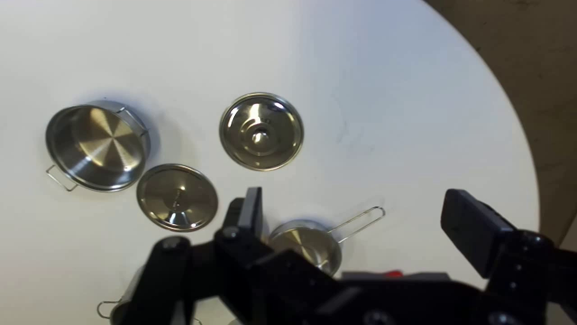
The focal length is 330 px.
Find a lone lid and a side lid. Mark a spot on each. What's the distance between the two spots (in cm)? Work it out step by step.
Lone lid: pixel (261, 132), depth ≈ 35.8 cm
Side lid: pixel (177, 197), depth ≈ 40.1 cm
Offset across the image ≈ 13.0 cm
Depth offset = 40.1 − 35.8 = 4.3 cm
Distance = √(offset across the image² + depth offset²) = √(13.0² + 4.3²) = 13.7 cm
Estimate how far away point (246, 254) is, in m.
0.104
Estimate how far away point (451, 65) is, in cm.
31.9
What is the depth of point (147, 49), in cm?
33.1
